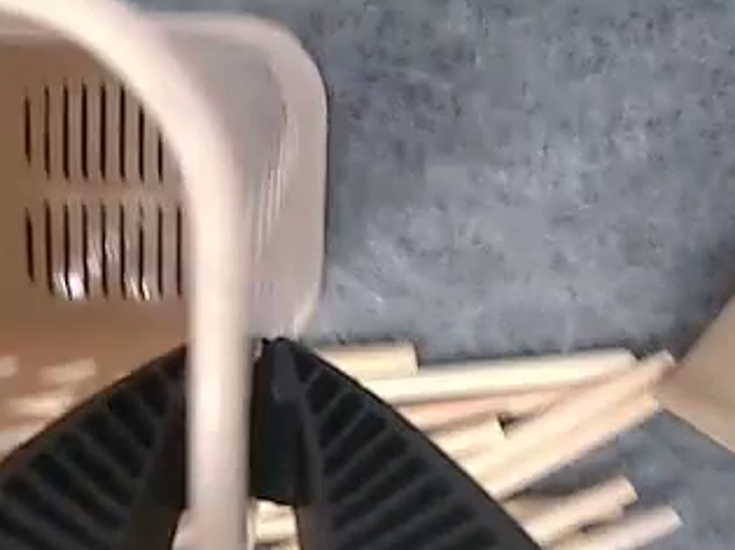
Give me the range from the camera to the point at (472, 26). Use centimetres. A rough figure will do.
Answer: Roughly 19 cm.
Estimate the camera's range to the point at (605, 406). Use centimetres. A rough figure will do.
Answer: Roughly 21 cm.
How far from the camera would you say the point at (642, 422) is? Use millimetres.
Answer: Roughly 209 mm.
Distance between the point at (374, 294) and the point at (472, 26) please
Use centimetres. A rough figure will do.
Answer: Roughly 5 cm.
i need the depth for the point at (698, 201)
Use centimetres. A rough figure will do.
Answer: Roughly 20 cm.
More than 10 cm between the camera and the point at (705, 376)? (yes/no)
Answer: Yes.
